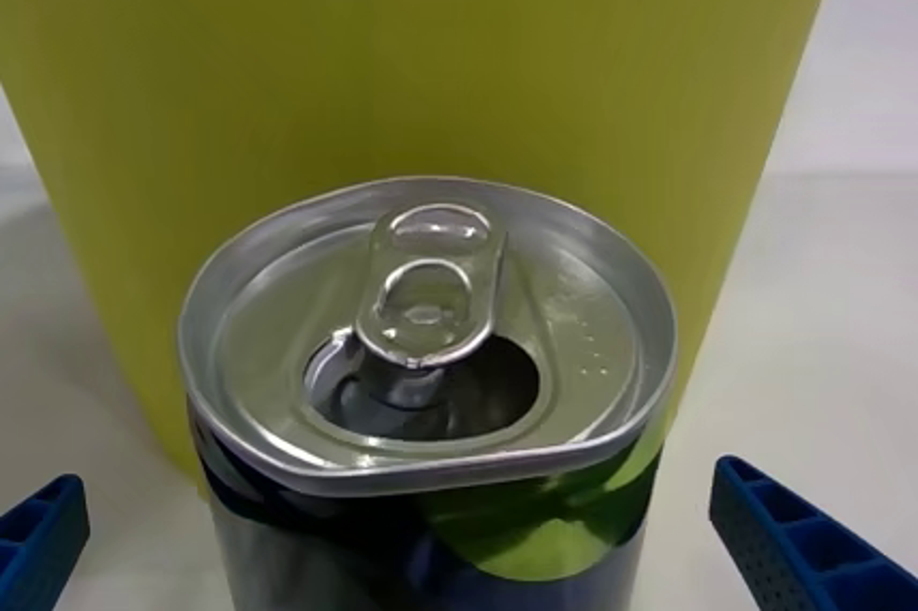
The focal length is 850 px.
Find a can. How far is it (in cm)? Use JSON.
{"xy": [430, 477], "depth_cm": 7.2}
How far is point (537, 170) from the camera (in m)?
0.126
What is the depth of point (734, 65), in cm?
13.2
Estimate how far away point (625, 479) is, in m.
0.080
